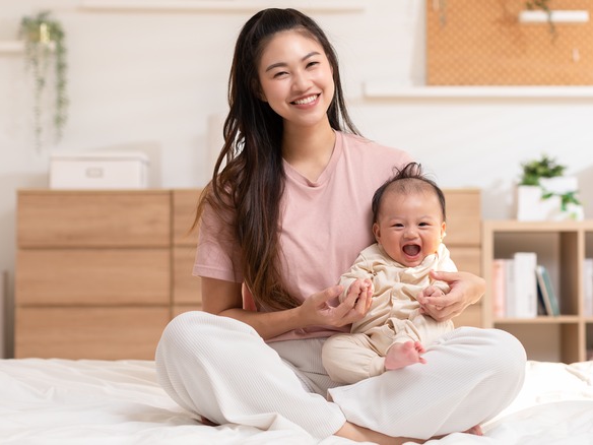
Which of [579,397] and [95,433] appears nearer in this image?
[95,433]

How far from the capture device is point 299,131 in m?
1.92

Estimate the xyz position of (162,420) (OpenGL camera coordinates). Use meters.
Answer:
(-0.25, -0.37, -1.57)

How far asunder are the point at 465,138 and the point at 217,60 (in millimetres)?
1206

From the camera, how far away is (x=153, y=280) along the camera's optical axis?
3.50 metres

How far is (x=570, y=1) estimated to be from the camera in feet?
12.6

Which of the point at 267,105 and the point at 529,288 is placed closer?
the point at 267,105

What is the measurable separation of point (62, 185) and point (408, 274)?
2.27 m

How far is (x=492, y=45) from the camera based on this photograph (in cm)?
382

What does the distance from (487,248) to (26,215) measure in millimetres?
1923

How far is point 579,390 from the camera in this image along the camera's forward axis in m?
1.89

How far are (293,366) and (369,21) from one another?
8.07 ft

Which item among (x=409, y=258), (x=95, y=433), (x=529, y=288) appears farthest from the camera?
(x=529, y=288)

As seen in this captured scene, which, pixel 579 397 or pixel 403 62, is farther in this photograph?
pixel 403 62

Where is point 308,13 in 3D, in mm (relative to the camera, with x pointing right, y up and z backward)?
(54, 966, -3882)

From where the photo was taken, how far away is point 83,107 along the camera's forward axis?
391 cm

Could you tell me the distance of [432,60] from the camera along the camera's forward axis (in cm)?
383

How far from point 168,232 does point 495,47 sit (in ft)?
5.59

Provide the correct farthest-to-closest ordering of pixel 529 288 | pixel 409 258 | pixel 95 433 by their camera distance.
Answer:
pixel 529 288, pixel 409 258, pixel 95 433

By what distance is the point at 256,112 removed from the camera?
1927 mm

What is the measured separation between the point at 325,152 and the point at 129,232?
177 centimetres

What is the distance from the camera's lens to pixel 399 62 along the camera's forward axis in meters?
3.87

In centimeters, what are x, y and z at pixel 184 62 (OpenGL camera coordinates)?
(-52, 74, -390)
